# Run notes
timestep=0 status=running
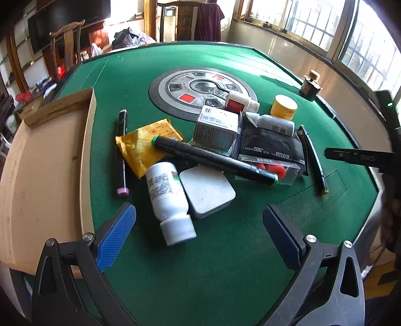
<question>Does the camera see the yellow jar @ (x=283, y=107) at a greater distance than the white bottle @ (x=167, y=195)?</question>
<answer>yes</answer>
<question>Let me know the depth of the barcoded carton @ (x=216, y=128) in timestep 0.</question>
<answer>0.170 m</answer>
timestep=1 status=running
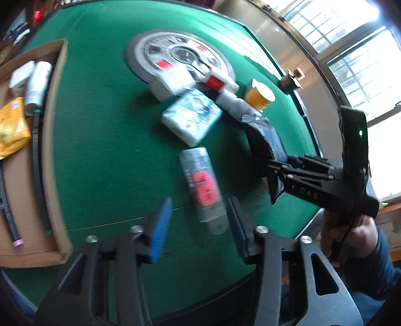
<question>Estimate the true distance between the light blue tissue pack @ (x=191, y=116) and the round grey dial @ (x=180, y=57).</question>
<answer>0.152 m</answer>
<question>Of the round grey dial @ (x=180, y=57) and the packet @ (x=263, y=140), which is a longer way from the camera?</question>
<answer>the round grey dial</answer>
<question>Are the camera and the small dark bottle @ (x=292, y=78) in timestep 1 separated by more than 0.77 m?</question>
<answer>no</answer>
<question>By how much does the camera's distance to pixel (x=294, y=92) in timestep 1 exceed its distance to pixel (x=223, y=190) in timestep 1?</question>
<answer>0.211 m</answer>
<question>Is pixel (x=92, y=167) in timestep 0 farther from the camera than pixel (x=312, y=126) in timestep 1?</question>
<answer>no</answer>
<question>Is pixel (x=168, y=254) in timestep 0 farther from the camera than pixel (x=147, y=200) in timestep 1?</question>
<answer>no</answer>
